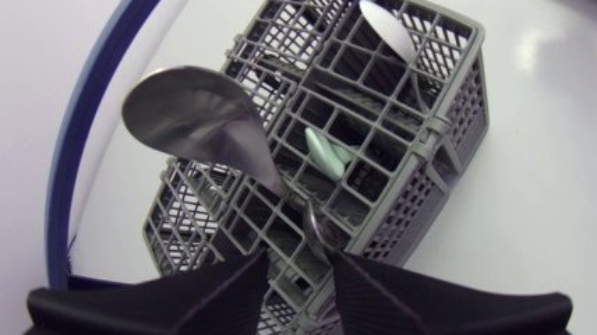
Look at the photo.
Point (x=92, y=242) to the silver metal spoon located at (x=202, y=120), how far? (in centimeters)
66.3
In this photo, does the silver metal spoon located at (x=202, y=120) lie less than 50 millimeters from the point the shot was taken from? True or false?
false
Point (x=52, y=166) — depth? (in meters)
0.091
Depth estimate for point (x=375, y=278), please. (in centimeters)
7.2
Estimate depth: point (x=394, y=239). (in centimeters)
16.4
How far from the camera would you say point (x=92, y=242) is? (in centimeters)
58.2
